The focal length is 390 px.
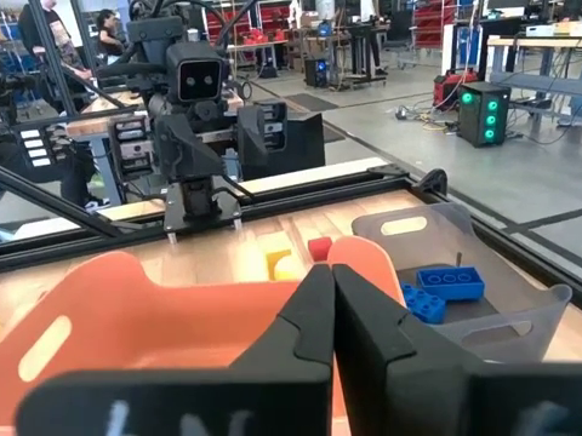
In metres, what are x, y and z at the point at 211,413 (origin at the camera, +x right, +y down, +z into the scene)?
(-0.007, 0.017, 0.034)

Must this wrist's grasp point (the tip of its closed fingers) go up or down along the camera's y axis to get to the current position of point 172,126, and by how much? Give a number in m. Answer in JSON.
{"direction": "up", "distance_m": 0.105}

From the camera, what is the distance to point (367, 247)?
322mm

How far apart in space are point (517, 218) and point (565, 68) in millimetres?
1952

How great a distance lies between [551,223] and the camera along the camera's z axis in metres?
2.16

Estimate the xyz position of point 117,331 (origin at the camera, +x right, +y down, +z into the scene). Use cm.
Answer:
(-16.1, 10.5, 36.5)

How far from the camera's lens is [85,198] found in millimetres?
1896

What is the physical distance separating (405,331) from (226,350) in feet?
1.14

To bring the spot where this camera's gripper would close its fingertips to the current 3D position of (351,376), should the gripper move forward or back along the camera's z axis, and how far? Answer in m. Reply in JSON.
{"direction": "back", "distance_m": 0.029}

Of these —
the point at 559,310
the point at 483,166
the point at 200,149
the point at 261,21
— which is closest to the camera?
the point at 559,310

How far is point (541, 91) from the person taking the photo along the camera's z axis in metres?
3.21

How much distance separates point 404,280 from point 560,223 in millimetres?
2183

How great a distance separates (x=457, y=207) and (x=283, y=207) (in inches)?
11.60

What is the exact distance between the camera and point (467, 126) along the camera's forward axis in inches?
137.75

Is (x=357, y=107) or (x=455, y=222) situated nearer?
(x=455, y=222)

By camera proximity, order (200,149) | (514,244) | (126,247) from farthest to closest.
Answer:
(126,247) > (514,244) > (200,149)

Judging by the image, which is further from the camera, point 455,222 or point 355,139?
point 355,139

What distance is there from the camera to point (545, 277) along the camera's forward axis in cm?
43.1

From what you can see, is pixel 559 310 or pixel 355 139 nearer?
pixel 559 310

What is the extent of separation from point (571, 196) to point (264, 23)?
13.279ft

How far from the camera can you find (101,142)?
1717 mm

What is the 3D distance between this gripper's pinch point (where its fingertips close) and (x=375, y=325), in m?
0.04

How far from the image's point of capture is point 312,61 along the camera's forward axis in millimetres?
5098

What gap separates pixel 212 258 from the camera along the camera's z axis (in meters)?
0.56

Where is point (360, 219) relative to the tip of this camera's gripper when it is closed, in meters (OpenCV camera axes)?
(0.069, -0.016, 0.342)

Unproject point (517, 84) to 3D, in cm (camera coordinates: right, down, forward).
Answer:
(197.8, -117.1, 337.1)

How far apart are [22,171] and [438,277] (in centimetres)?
193.9
